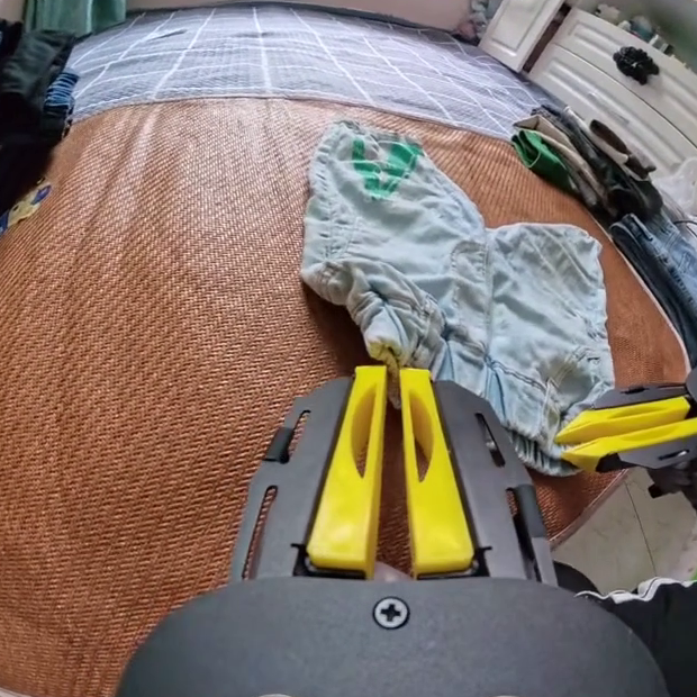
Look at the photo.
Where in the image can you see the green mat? not in view
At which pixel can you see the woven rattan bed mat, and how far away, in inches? x=134, y=327, 23 inches
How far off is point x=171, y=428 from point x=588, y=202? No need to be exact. approximately 91 inches
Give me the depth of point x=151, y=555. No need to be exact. approximately 16 inches
